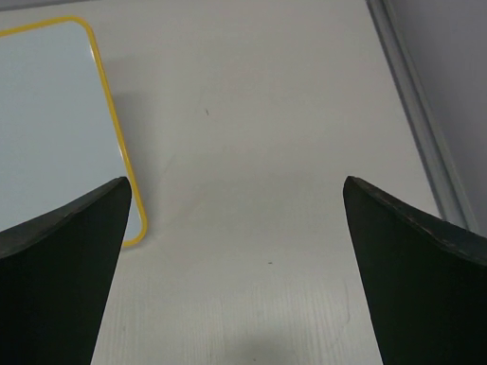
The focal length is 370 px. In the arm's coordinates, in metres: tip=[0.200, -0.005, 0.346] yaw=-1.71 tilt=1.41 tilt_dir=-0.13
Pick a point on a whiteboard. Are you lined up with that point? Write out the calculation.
Whiteboard: at (27, 135)
Spot straight below the gripper: (257, 298)
Offset right in the picture ≈ -0.252 m
Offset up in the picture ≈ 0.159 m
Picture right, in the arm's axes = (cos(yaw), sin(yaw)) = (cos(-1.71), sin(-1.71)) = (-0.139, -0.990)
Picture up, in the arm's axes = (-sin(yaw), cos(yaw)) = (0.990, -0.139)
Move = offset right × picture right + offset up × picture up = -0.252 × (-0.139, -0.990) + 0.159 × (0.990, -0.139) = (0.192, 0.227) m
New position = tip + move = (0.200, -0.005) + (0.192, 0.227) = (0.392, 0.222) m
Length of the move = √(0.192² + 0.227²) = 0.297 m
Lined up (within 0.02 m)? 0.297 ≥ 0.02, so no
